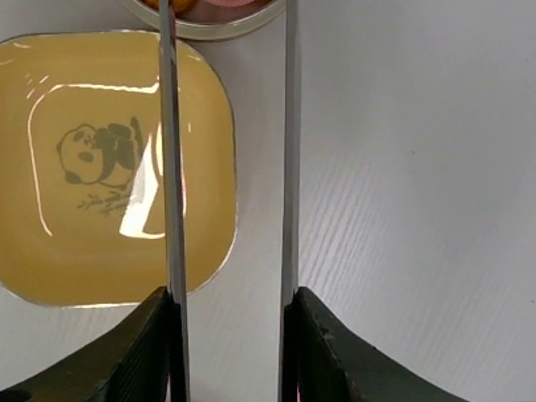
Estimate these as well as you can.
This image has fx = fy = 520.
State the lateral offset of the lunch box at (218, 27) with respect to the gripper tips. 0.8cm left, roughly.
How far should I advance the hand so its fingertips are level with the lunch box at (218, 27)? Approximately 14.9cm.
